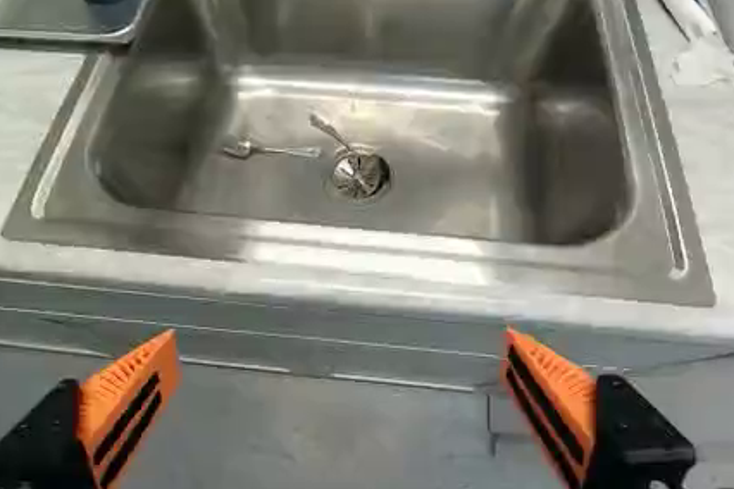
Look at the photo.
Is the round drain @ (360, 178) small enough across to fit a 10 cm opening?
yep
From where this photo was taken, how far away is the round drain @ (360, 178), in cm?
59.1 cm
